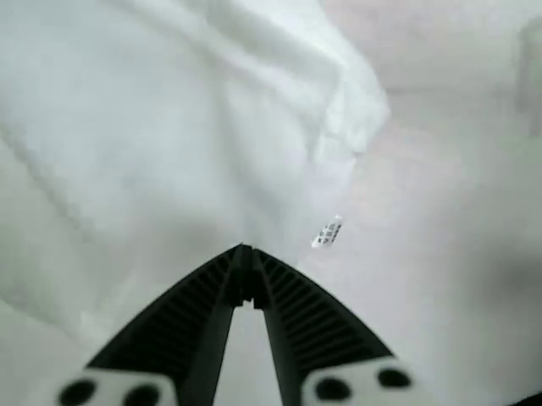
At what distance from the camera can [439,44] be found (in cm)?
14.6

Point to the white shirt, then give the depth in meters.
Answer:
(152,127), 0.158 meters

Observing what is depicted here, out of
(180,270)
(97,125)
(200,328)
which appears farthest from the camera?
(180,270)

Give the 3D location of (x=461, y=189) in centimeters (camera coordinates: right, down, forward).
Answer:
(8.7, -0.6, 17.5)

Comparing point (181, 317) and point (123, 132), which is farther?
point (123, 132)

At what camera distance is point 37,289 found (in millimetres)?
195

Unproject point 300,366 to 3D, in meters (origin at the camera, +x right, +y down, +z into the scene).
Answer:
(0.006, 0.035, 0.081)

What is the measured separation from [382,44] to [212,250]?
0.117 metres

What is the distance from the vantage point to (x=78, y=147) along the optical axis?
161 mm

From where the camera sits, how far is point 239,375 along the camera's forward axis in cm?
22.7

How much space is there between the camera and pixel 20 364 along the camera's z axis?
220mm

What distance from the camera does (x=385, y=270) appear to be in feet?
0.639

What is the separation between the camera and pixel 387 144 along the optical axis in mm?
164

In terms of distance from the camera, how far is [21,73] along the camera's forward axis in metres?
0.147

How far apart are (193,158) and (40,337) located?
0.139 m

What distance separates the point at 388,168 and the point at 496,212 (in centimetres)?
5.9

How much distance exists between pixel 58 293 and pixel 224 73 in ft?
0.464
